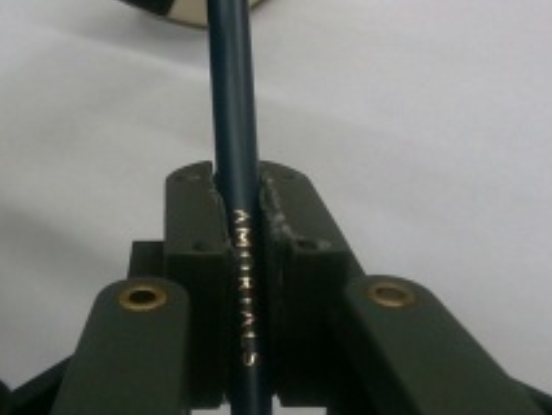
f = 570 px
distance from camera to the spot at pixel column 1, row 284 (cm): 20.7
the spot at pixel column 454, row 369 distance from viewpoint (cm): 6.3
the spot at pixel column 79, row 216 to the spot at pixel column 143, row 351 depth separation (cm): 16.6
